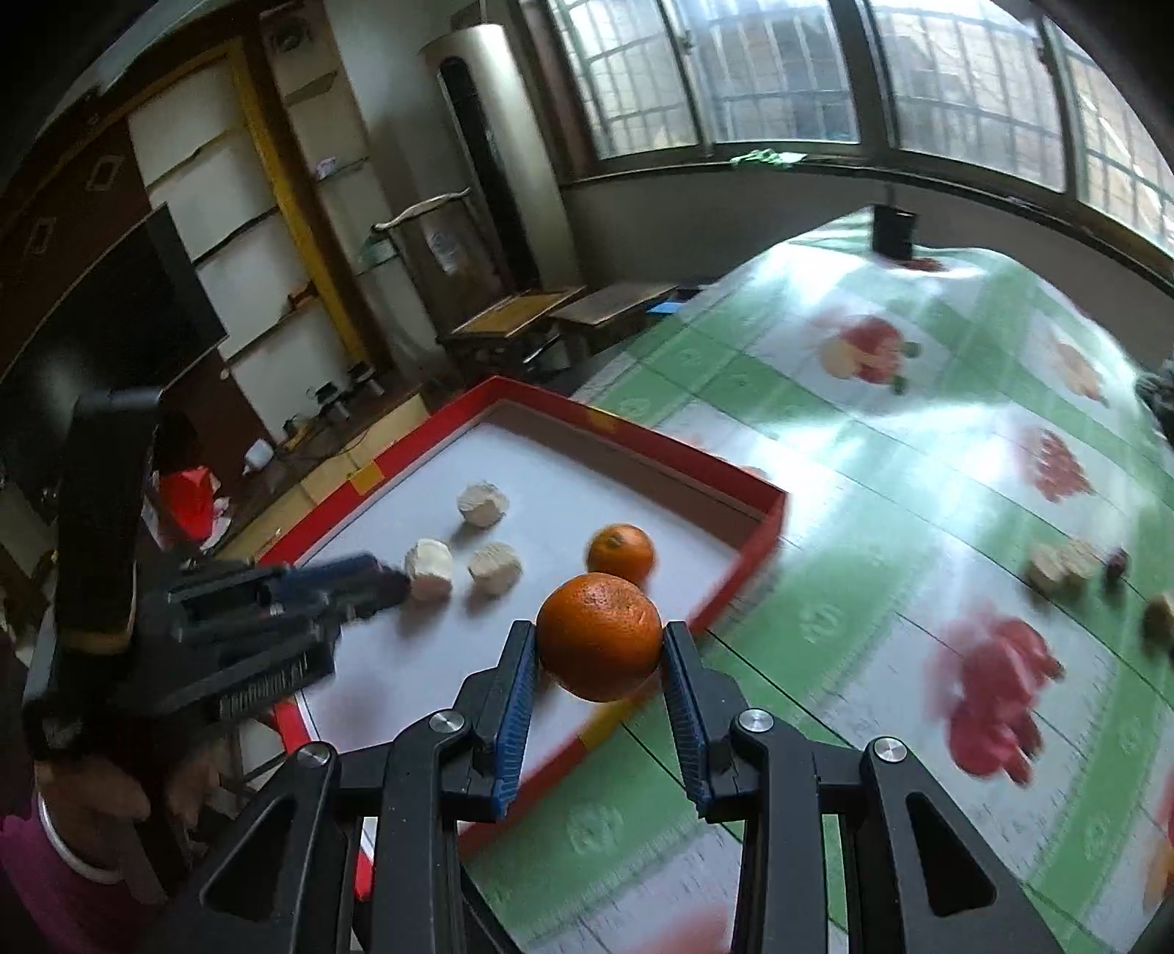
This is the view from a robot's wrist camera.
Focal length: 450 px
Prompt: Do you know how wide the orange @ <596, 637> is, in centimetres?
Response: Approximately 3.3 cm.

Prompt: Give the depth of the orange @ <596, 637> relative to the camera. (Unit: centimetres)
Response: Approximately 10.8 cm.

